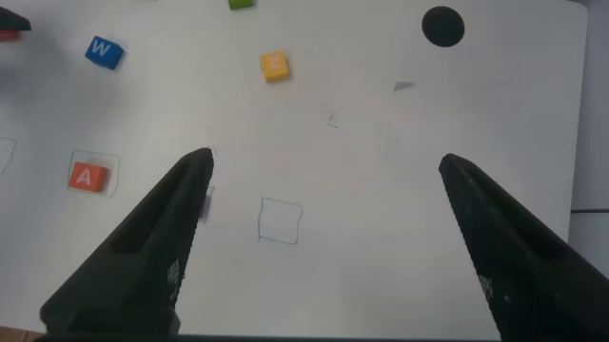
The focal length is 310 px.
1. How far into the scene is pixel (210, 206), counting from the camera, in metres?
0.367m
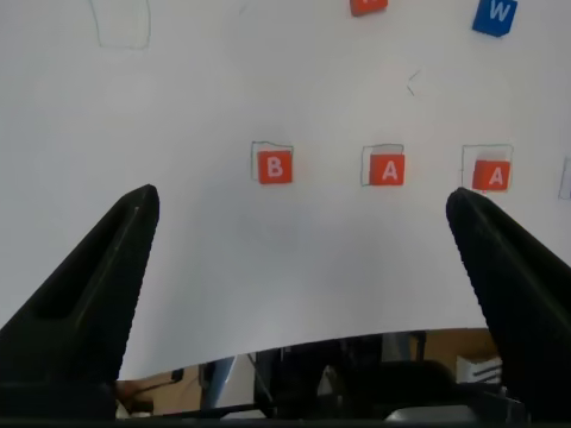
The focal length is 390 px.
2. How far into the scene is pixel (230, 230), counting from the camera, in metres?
0.375m
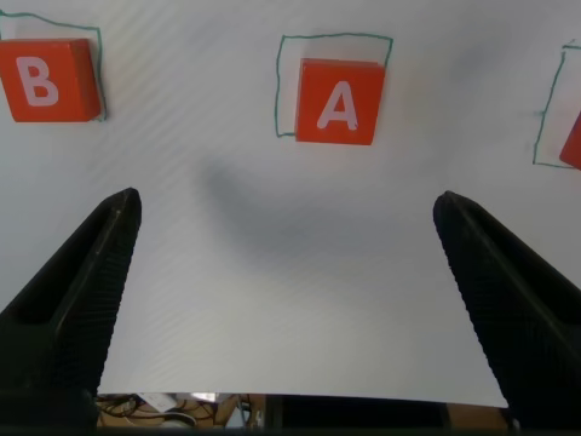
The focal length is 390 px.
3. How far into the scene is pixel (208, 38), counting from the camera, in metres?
0.147m
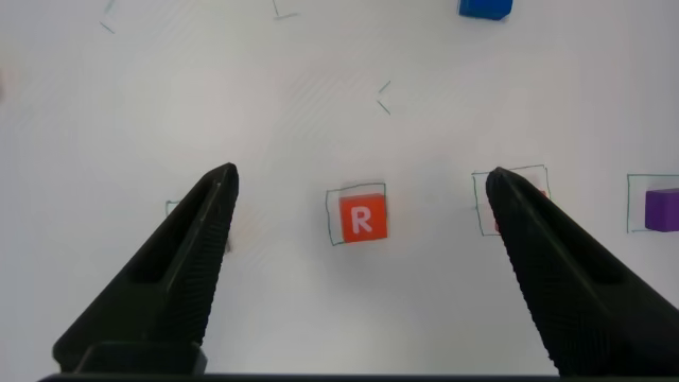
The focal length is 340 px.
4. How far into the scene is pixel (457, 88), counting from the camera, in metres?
0.240m
